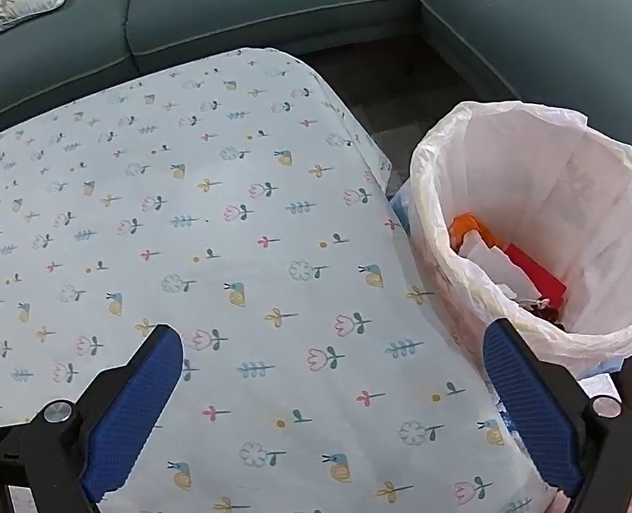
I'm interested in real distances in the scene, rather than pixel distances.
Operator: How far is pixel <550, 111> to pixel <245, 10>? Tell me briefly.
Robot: Pixel <245, 10> lies at a distance from pixel <550, 111> of about 0.659m.
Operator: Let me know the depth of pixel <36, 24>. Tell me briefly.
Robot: The camera is separated from pixel <36, 24> by 0.677m.
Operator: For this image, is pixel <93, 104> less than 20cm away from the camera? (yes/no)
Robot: No.
